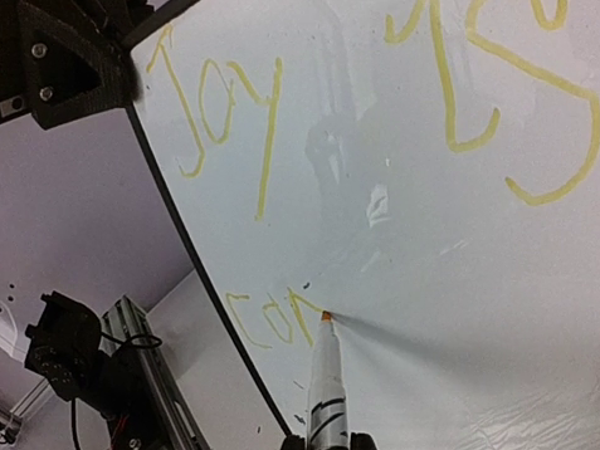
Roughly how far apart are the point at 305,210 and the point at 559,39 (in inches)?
3.21

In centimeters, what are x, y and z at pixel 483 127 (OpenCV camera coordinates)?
(3.7, -2.0, 8.2)

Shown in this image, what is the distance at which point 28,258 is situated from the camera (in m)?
0.533

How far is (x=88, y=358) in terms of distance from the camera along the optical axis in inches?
15.33

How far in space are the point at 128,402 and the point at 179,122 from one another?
40.5 centimetres

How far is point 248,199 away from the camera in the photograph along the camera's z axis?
13.7cm

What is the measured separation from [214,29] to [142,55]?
0.127 ft

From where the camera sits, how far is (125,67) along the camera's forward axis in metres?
0.144

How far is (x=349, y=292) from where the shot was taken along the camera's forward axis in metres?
0.130

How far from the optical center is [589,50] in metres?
0.061

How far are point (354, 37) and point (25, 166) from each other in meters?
0.561

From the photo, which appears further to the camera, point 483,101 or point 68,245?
point 68,245

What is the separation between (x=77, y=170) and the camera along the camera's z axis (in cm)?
53.9

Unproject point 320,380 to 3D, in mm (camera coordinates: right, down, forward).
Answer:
(5, 41, 109)

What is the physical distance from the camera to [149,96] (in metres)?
0.144

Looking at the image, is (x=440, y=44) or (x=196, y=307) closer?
(x=440, y=44)

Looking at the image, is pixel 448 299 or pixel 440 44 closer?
pixel 440 44
